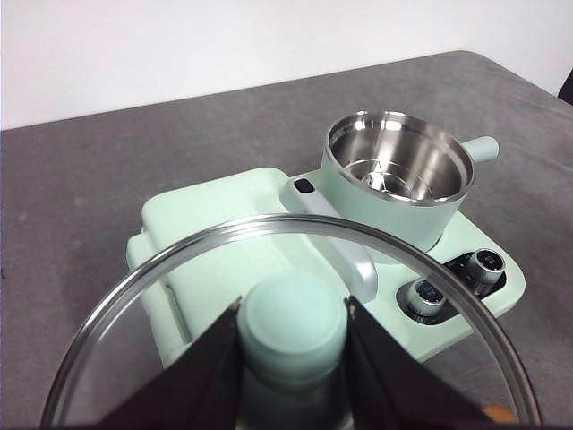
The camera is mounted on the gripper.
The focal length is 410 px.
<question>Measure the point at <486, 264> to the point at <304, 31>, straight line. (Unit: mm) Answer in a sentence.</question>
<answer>The Euclidean distance from the point at <486, 264> to the point at <304, 31> measures 549 mm.</answer>
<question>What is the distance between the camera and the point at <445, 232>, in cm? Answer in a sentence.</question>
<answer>Measured from the camera, the point at <445, 232> is 47.2 cm away.</answer>
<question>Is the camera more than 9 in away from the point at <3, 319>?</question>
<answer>Yes.</answer>
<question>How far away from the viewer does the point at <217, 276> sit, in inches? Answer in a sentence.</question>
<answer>Relative to the camera, the point at <217, 276> sits at a depth of 13.9 in.</answer>
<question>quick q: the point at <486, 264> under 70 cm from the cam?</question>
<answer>Yes.</answer>
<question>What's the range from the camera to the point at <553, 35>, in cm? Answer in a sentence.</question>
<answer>From the lens, the point at <553, 35> is about 120.0 cm away.</answer>
